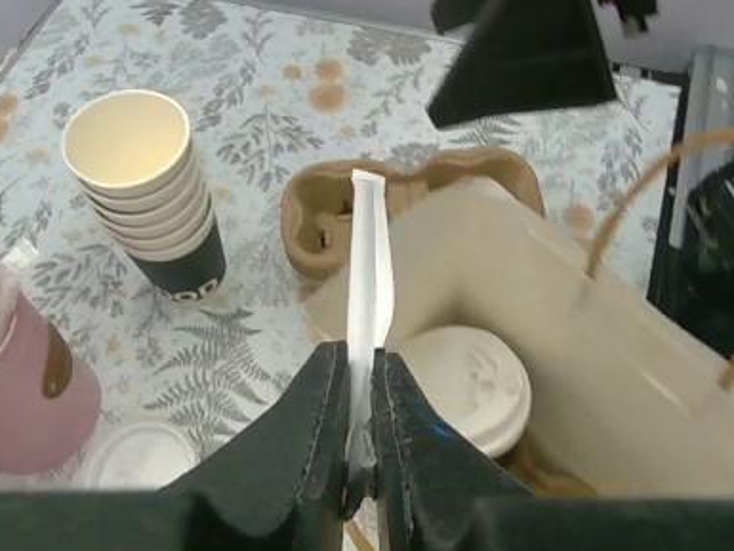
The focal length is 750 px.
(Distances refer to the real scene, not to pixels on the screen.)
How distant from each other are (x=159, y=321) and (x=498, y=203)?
0.38 meters

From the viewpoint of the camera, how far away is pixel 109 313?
0.66 meters

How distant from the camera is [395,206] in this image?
0.62m

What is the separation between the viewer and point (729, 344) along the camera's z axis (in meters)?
0.60

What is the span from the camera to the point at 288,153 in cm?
74.1

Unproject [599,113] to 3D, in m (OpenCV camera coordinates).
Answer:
(0.233, -0.162, 0.748)

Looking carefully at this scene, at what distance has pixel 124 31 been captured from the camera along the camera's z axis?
84.6 centimetres

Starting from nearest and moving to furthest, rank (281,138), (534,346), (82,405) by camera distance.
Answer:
(534,346)
(82,405)
(281,138)

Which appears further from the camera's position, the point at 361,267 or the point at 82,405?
the point at 82,405

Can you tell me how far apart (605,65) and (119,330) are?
49.1 centimetres

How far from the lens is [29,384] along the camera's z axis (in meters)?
0.51

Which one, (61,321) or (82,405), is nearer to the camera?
(82,405)

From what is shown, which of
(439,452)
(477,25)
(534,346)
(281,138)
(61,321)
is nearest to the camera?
(439,452)

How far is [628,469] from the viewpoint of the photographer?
0.45m

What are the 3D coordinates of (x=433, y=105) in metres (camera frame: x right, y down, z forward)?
(0.029, -0.074, 0.325)

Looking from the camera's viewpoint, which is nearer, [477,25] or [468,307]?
[477,25]

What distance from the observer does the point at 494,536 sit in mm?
41

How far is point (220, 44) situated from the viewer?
0.83 m

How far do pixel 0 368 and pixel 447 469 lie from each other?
46.5cm

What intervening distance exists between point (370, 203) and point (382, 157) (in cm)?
55.5

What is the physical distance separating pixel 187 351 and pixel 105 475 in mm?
118

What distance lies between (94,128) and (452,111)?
12.02 inches

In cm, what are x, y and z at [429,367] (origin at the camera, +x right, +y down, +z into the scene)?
(3.8, 5.5, 45.3)
